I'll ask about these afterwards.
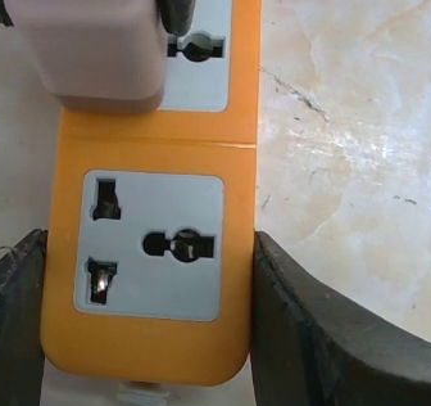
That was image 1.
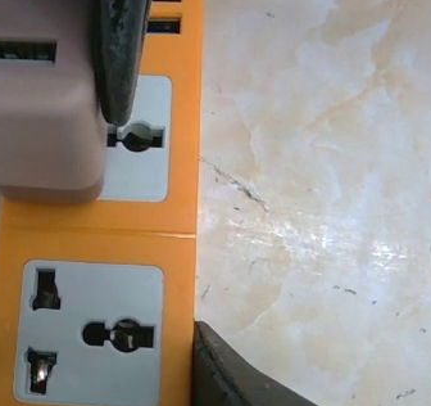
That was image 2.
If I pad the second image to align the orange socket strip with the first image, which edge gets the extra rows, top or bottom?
Bottom.
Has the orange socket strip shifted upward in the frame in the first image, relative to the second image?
Yes.
